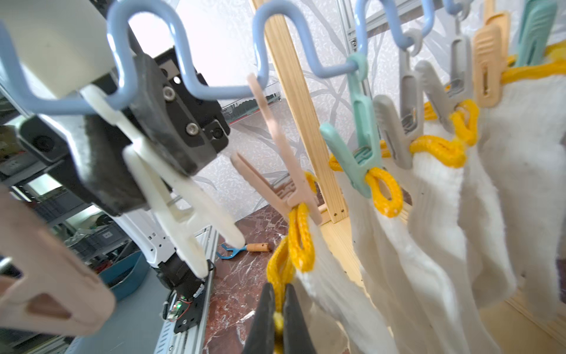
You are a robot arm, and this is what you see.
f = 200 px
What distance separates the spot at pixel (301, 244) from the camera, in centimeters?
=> About 8.6 centimeters
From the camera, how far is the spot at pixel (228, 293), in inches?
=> About 20.4 inches
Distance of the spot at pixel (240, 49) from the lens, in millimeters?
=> About 656 millimeters
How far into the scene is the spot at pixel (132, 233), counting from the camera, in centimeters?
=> About 44.1 centimeters
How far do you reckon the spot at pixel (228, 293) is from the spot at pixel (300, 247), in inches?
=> About 20.4 inches
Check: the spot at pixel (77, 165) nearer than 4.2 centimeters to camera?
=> No
